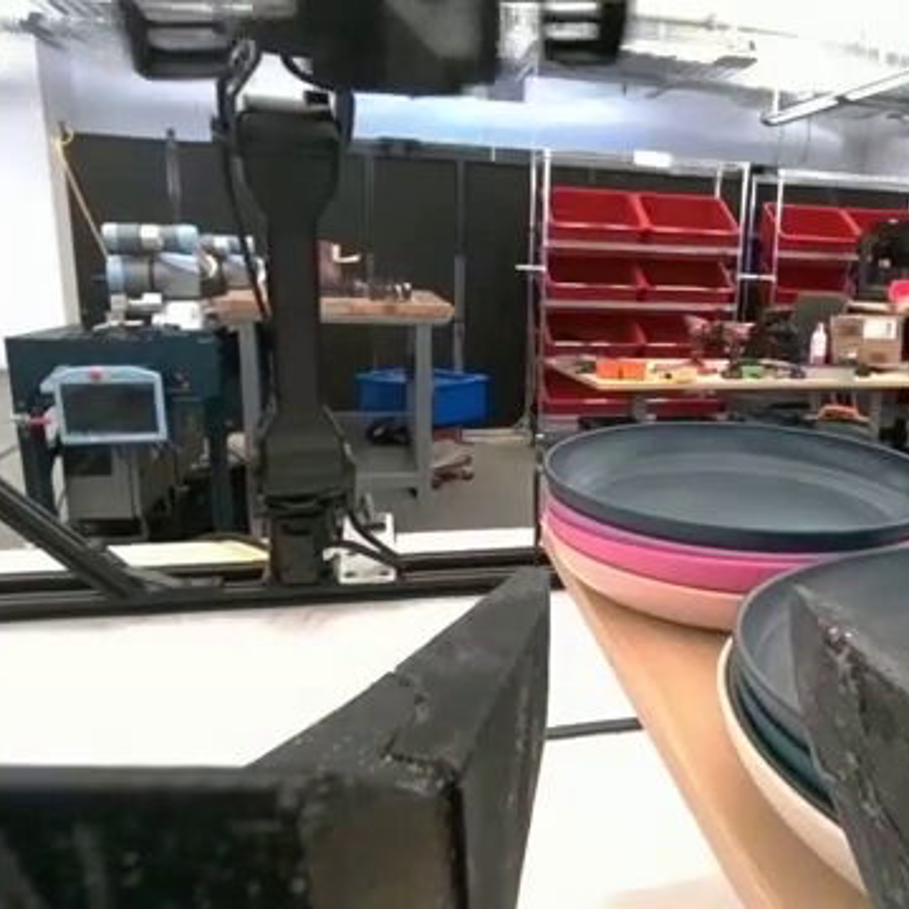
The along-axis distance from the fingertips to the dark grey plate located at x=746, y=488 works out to 30.0 centimeters.
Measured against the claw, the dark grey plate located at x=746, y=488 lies right.
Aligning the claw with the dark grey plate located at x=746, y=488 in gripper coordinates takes 7.6 centimeters to the right and 10.9 centimeters down.
